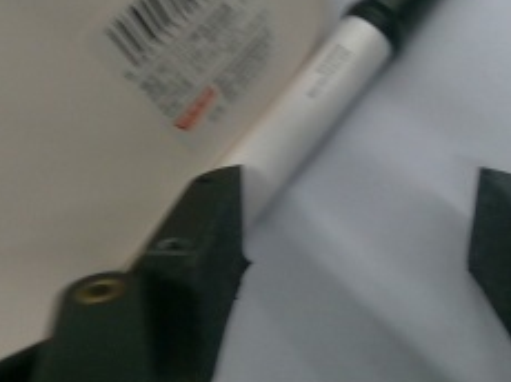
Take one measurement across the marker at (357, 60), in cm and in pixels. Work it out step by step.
Actual size ≈ 1.3 cm
Edges: (331, 38), (374, 74)
Apparent size = √((374 - 331)² + (74 - 38)²) = 56 px
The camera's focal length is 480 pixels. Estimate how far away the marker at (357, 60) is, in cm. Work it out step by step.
Depth = focal length · actual size / apparent size = 480 · 1.3 / 56 = 11.1 cm
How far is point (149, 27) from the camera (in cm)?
6.9
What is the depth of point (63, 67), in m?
0.061
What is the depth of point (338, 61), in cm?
11.3
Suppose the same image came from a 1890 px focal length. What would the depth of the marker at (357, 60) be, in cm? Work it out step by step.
Depth = focal length · actual size / apparent size = 1890 · 1.3 / 56 = 43.9 cm
